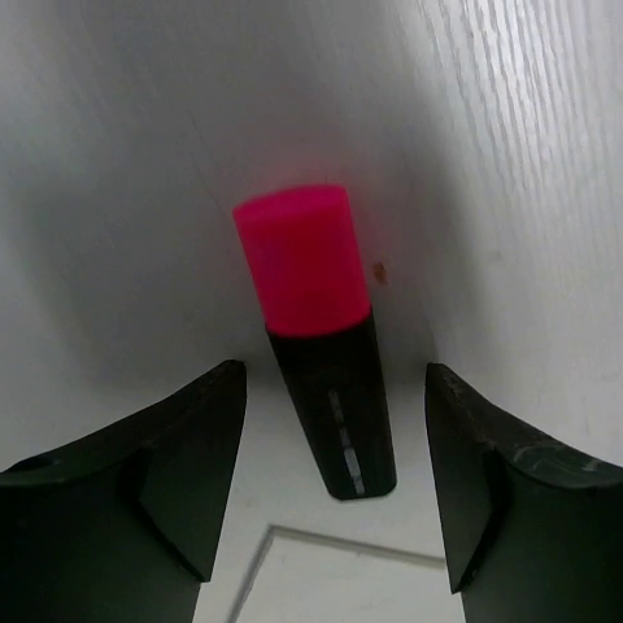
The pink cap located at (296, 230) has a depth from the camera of 0.109 meters.
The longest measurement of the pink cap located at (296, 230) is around 0.035 meters.
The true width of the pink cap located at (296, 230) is 0.025 meters.
